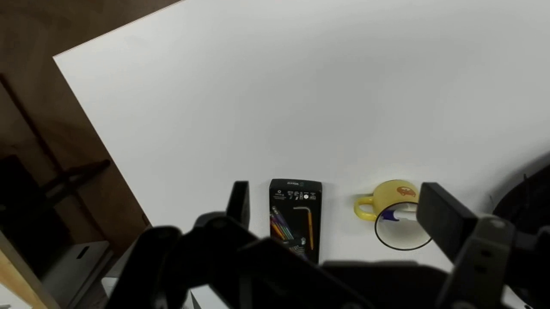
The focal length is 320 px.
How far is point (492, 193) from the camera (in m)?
0.56
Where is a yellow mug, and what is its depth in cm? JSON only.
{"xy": [396, 191], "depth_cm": 52.8}
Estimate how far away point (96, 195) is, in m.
1.67
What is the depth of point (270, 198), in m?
0.59
